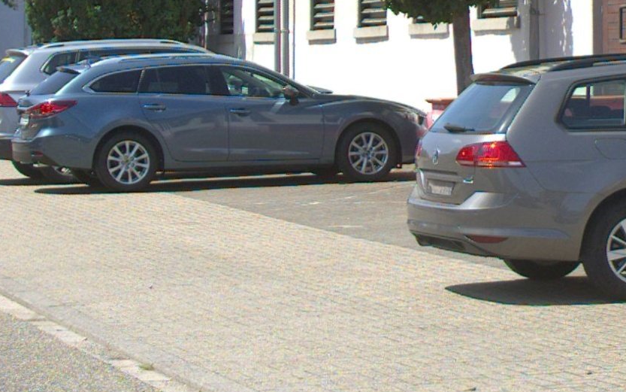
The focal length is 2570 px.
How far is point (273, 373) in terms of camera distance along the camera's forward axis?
12503 mm

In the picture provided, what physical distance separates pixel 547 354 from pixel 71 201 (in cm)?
1339

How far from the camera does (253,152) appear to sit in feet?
93.6

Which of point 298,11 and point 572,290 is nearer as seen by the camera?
point 572,290

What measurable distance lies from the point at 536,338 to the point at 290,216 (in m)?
9.64

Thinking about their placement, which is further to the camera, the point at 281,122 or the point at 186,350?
the point at 281,122

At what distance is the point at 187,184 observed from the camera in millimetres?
28473

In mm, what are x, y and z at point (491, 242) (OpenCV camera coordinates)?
(1079, 280, 15585)

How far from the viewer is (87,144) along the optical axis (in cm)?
2806

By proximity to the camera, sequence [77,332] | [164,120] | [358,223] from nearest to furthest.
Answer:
[77,332] → [358,223] → [164,120]

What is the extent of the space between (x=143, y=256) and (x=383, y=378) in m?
7.12

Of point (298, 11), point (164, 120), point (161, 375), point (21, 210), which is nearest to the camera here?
point (161, 375)

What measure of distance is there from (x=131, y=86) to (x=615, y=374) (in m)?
16.1

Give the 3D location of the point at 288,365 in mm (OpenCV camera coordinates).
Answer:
(-121, 837, 12899)

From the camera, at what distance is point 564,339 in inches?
542

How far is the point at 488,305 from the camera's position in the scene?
50.9ft

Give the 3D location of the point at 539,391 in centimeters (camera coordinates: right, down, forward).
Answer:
(103, 88, 1173)

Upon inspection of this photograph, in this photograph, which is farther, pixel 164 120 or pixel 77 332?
pixel 164 120

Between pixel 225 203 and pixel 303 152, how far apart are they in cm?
350

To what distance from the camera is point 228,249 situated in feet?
65.5

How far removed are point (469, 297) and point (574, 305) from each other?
2.78ft

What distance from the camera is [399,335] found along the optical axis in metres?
14.1

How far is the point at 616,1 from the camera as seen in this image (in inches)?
1068
